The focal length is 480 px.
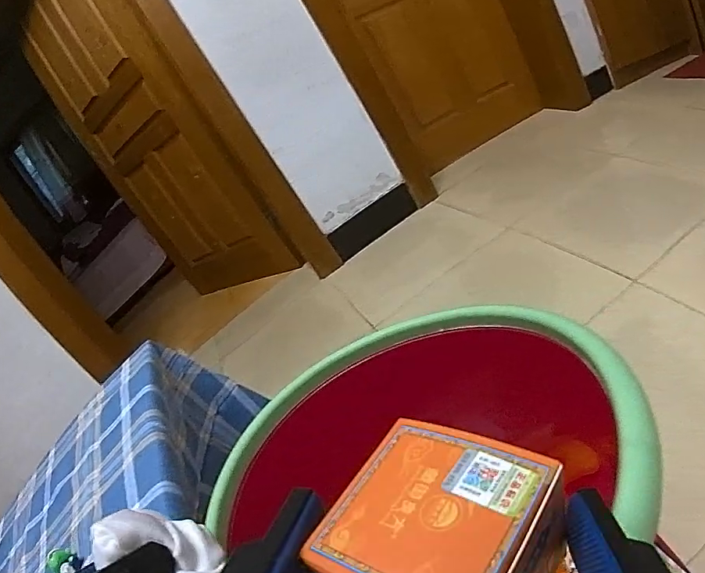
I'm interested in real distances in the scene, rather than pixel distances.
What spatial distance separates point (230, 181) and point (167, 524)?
175.7 centimetres

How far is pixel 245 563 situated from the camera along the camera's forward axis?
3.23 inches

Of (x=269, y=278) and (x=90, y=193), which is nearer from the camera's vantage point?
(x=269, y=278)

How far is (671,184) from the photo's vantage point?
45.16 inches

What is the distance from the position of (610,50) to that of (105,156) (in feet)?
7.801

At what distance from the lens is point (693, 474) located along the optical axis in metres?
0.552

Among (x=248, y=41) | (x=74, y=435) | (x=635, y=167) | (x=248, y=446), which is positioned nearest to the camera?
(x=248, y=446)

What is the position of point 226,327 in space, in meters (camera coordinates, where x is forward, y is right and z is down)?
(1.972, -0.534, 0.158)

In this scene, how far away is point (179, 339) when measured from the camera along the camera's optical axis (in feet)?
7.295

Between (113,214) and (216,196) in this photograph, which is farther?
(113,214)

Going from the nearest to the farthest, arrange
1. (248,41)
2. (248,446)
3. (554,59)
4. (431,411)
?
(248,446) < (431,411) < (248,41) < (554,59)

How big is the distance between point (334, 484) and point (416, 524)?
255 millimetres

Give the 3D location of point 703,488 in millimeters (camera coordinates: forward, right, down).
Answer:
(524, 516, 285)

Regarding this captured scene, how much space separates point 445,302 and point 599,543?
3.968ft

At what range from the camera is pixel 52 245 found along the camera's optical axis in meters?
3.686

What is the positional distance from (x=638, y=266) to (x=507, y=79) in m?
1.357

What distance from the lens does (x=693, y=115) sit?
140.2 centimetres

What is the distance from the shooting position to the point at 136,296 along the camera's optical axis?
3.324 m

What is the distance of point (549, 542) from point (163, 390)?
416 millimetres

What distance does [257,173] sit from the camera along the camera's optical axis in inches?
61.89

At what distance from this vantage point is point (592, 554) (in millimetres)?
79

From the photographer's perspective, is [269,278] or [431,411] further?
[269,278]

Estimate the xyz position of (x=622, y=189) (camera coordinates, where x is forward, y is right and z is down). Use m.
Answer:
(1.246, 0.777, -0.319)
